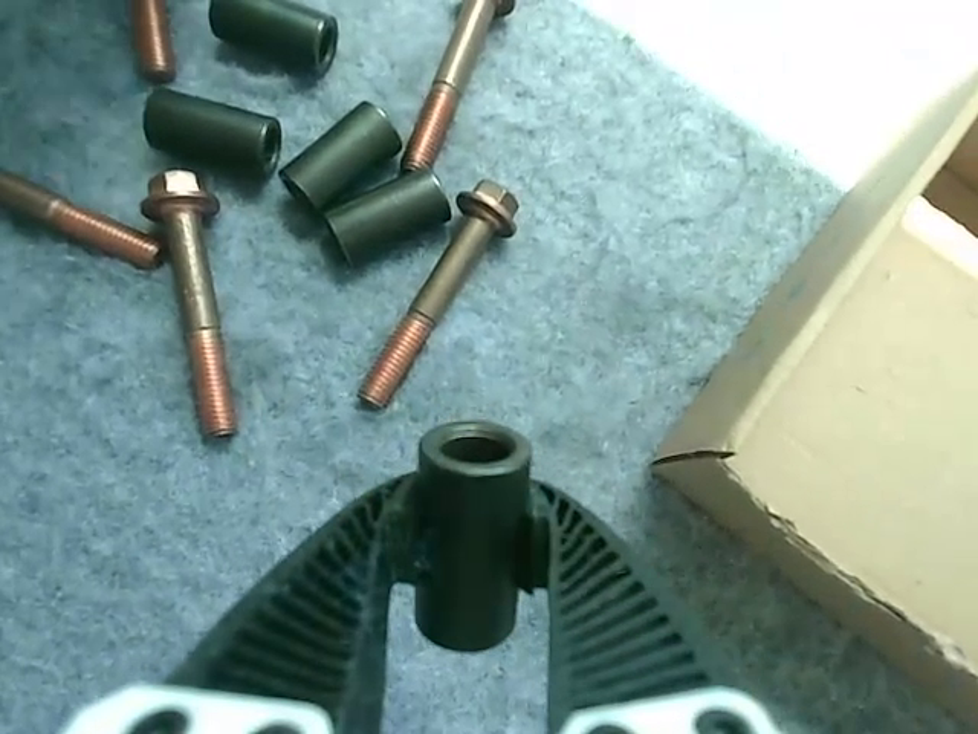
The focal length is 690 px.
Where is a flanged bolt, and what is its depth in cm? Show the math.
Location: (178, 202)
Endpoints: (177, 169), (197, 412)
Apparent span = sqrt((197 - 177)^2 + (412 - 169)^2) = 244 px
True span: about 6.8 cm
Distance = focal length * true span / apparent span = 690 * 6.8 / 244 = 19.2 cm
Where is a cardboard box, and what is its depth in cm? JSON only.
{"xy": [827, 442], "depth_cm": 21.5}
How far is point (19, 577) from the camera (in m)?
0.181
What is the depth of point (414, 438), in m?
0.201
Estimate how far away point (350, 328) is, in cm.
20.5
